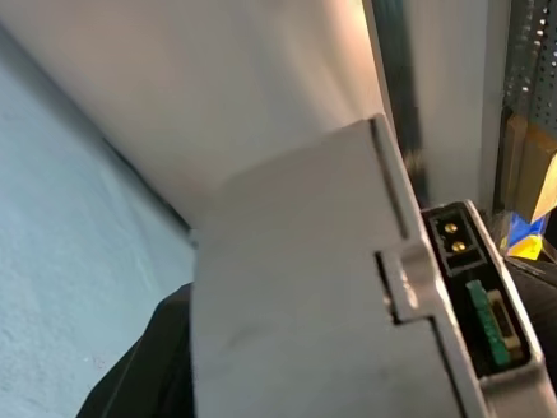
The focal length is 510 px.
Q: Need the farther of point column 7, row 249 and the housing located at column 321, row 335 from the camera.
A: point column 7, row 249
Q: Need the farther of point column 265, row 45 and point column 476, row 351 from the camera.
A: point column 265, row 45
Q: Need the farther of point column 180, row 163 and point column 282, row 345 from the camera.
A: point column 180, row 163
Q: How far back from the lens is point column 344, row 269 in millimetres? No need to be exact.
A: 63 millimeters
